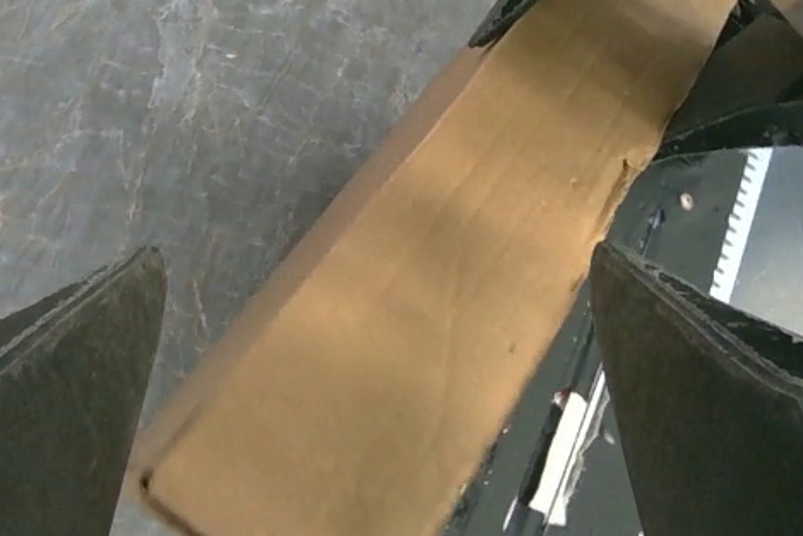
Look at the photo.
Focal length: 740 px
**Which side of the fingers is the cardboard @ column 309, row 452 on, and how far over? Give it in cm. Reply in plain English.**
I'd say 1.5 cm left.

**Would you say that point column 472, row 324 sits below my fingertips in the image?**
Yes.

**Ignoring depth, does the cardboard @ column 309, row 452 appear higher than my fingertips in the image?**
No.

